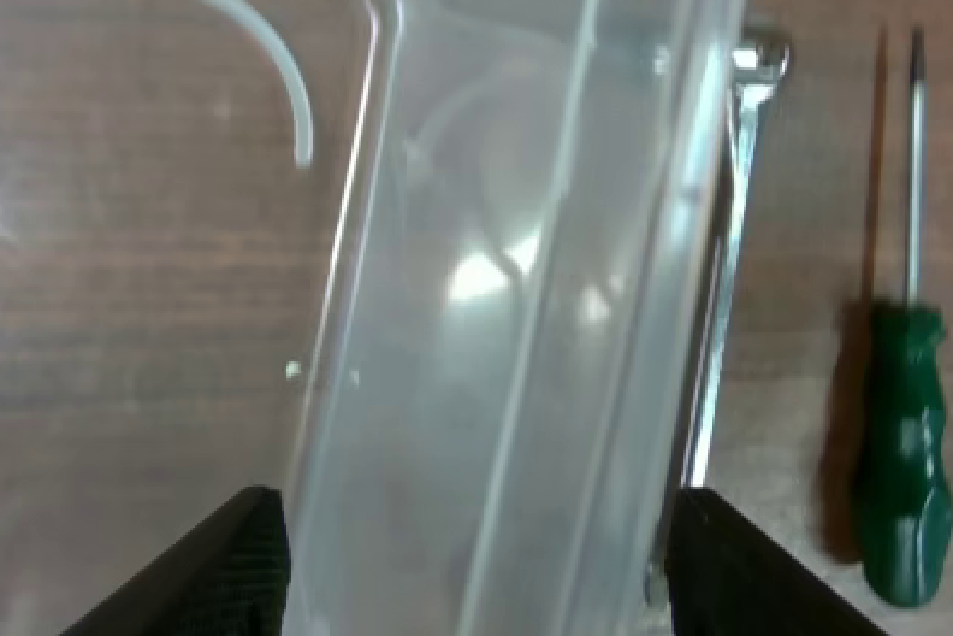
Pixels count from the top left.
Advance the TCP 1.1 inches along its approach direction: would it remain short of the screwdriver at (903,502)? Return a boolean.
true
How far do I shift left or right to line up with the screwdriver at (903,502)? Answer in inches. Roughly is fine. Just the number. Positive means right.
4
